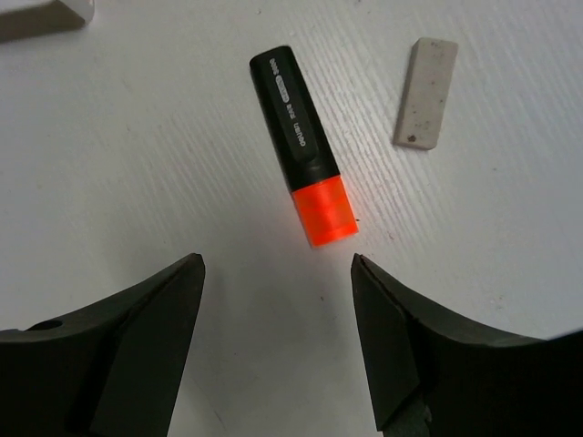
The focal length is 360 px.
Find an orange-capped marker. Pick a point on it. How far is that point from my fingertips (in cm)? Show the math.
Where the fingertips would meet: pixel (276, 263), depth ≈ 14.9 cm
Orange-capped marker: pixel (306, 158), depth ≈ 18.2 cm
Forward = object depth - fingertip depth = 18.2 - 14.9 = 3.3 cm
Right of the fingertips ≈ 1.4 cm
Down from the fingertips ≈ -5.0 cm
Total distance = sqrt(forward^2 + right^2 + down^2) = sqrt(3.3^2 + 1.4^2 + (-5.0)^2) = 6.2 cm
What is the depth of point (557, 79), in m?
0.189
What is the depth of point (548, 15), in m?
0.186
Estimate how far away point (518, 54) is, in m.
0.188
